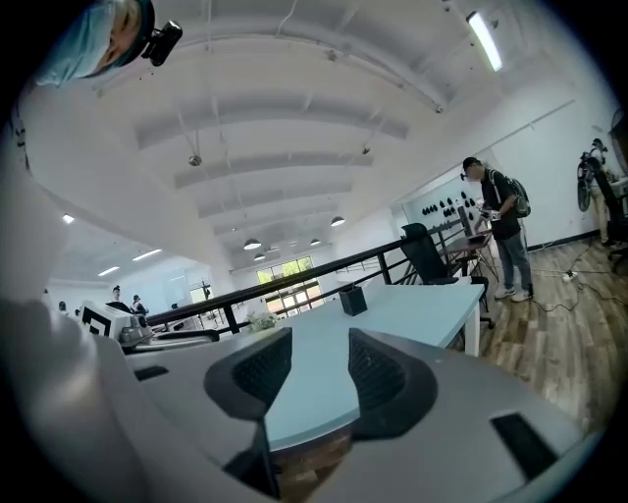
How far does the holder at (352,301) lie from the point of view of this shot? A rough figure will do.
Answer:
Approximately 26 inches.
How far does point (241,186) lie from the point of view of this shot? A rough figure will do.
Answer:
Approximately 149 inches.
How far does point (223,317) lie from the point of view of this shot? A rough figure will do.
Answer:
Approximately 170 inches.
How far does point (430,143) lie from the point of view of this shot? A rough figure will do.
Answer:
Approximately 109 inches.
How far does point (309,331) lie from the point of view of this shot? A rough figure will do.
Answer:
Approximately 26 inches.
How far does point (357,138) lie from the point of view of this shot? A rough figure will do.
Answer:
Approximately 129 inches.
